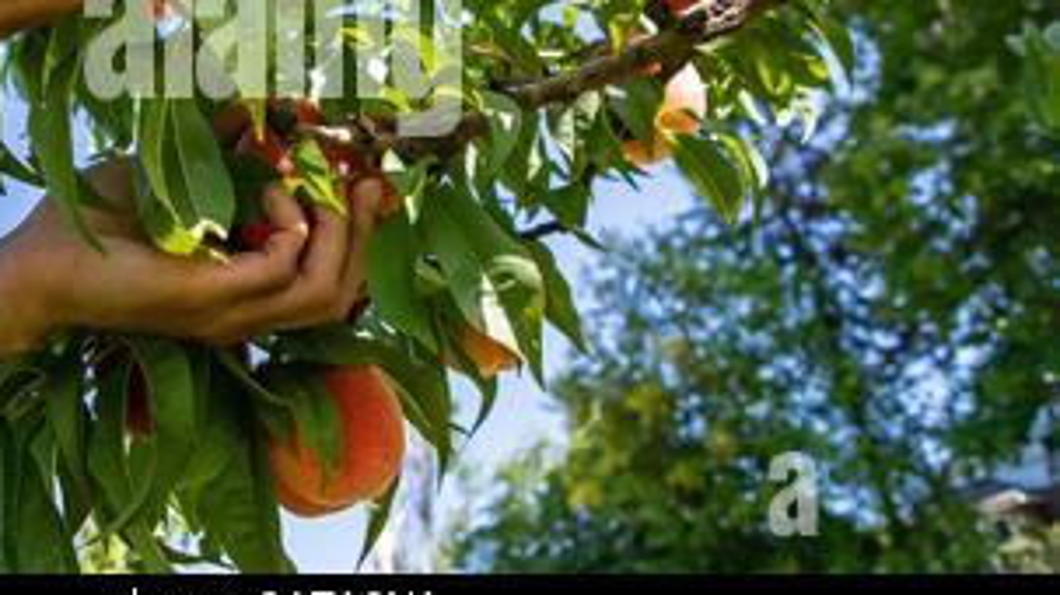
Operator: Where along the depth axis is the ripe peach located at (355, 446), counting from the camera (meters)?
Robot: Approximately 1.220 meters
